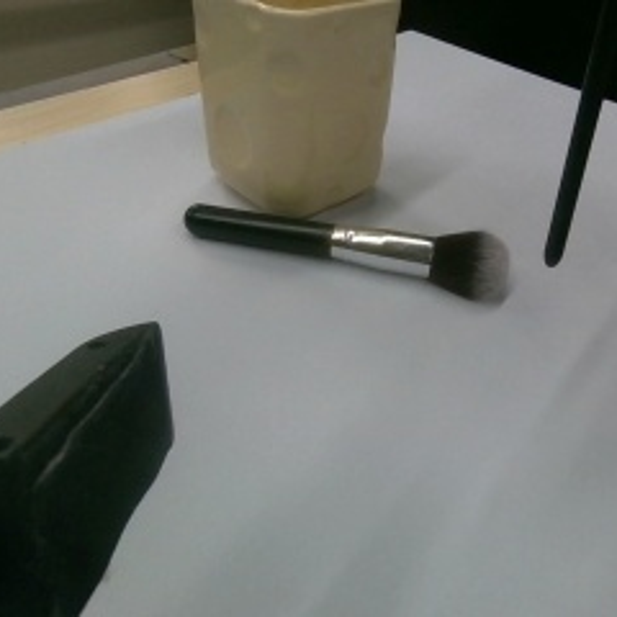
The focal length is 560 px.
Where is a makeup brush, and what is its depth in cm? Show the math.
Location: (461, 260)
Edge pixels: (202, 238), (507, 268)
Apparent span = sqrt((507 - 202)**2 + (268 - 238)**2) = 306 px
Physical span ~ 15.5 cm
Distance from the camera = focal length * physical span / apparent span = 560 * 15.5 / 306 = 28.4 cm
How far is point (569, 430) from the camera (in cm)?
22.3
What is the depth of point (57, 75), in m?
1.39
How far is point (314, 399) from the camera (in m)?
0.22
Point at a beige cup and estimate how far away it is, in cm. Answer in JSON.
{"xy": [294, 55], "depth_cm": 24.2}
